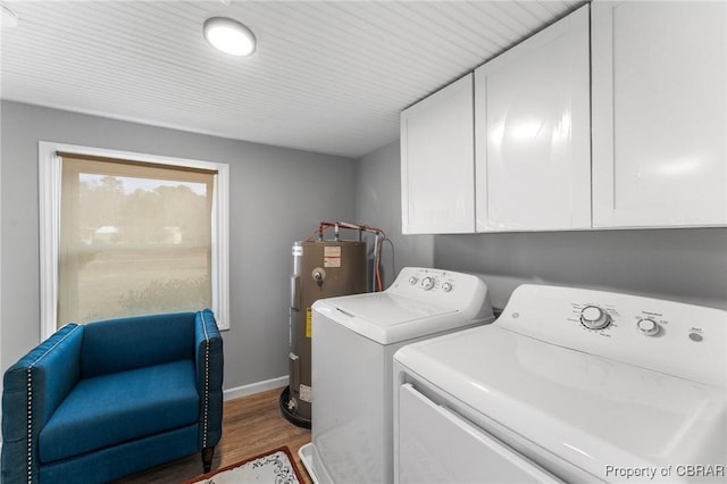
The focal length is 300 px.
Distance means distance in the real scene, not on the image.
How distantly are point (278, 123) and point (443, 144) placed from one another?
123 cm

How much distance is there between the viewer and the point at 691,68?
807 millimetres

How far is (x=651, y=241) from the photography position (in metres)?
1.16

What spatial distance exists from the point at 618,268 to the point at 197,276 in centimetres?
270

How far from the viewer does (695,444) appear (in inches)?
22.3

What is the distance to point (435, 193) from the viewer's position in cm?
163

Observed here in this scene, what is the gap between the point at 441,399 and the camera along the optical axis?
0.90 m

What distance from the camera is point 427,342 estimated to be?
3.55 ft

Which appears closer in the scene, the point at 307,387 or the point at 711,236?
the point at 711,236

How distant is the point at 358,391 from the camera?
1262 mm

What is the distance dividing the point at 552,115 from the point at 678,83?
1.08ft

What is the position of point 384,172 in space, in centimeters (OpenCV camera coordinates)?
(19, -63, 265)

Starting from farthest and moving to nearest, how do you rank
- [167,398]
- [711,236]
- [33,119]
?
[33,119] > [167,398] > [711,236]

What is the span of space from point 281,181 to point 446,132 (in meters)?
1.65

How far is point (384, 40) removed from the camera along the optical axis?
1.24m

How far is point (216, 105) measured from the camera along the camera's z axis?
6.07 ft

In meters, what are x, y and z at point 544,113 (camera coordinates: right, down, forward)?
(0.69, -0.49, 1.12)

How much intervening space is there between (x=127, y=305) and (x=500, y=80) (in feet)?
8.97

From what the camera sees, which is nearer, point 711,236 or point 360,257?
point 711,236

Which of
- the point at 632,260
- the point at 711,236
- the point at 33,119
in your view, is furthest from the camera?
the point at 33,119

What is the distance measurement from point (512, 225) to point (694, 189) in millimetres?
523

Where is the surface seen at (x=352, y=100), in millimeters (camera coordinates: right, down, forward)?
(-65, -854, 1788)

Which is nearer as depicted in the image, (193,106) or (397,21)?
(397,21)
